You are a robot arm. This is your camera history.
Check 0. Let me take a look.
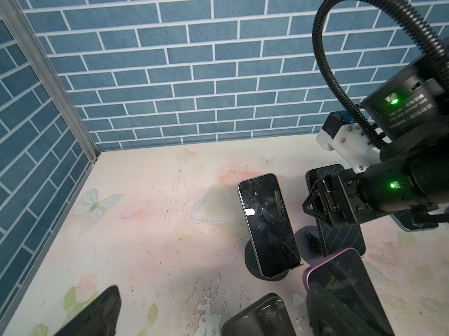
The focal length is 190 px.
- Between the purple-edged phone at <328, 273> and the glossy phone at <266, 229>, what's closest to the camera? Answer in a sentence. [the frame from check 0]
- The purple-edged phone is nearer the lens.
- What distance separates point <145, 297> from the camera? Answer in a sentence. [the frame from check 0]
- It's roughly 30.9 cm from the lens.
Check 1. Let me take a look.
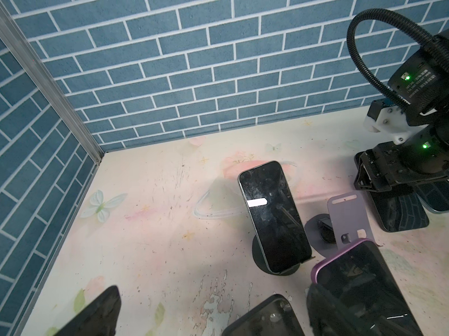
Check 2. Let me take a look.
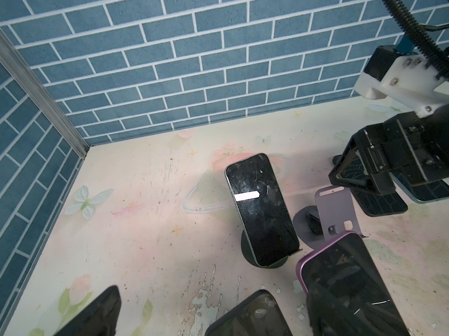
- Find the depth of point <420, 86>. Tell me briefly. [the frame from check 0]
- Roughly 17.1 cm.
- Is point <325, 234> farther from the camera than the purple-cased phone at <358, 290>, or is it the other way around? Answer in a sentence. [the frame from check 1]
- That would be point <325, 234>.
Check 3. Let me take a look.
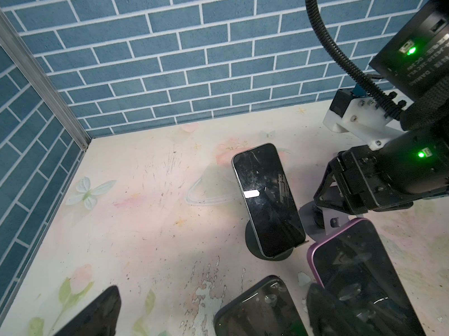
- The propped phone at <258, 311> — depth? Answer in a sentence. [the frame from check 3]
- That's 15.5 cm.
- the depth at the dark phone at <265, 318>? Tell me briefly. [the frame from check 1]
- About 16.3 cm from the camera.
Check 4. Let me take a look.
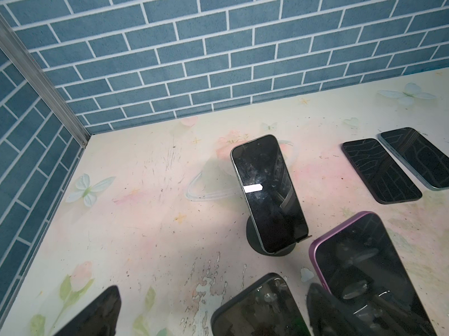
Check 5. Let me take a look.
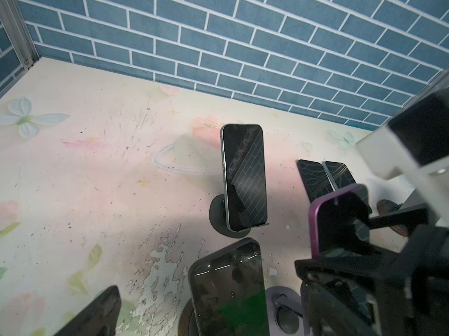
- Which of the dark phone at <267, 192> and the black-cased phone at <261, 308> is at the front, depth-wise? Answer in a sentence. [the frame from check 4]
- The black-cased phone is closer to the camera.
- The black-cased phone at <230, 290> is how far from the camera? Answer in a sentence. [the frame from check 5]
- The camera is 15.7 cm from the black-cased phone at <230, 290>.
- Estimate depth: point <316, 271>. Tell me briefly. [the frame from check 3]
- Around 16.6 cm.
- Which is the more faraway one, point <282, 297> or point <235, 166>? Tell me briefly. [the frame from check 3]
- Point <235, 166>.
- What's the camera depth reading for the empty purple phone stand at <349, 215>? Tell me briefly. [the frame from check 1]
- Estimated at 29.8 cm.
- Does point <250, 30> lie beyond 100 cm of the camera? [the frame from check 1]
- No
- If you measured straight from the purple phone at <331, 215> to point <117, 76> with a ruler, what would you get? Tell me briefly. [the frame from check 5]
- 58.4 cm
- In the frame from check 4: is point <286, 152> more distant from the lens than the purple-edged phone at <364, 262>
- Yes
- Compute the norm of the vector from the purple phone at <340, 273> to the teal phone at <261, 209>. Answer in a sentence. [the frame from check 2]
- They're about 12.0 cm apart.
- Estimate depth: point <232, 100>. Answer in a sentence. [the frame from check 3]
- Point <232, 100> sits about 62.3 cm away.
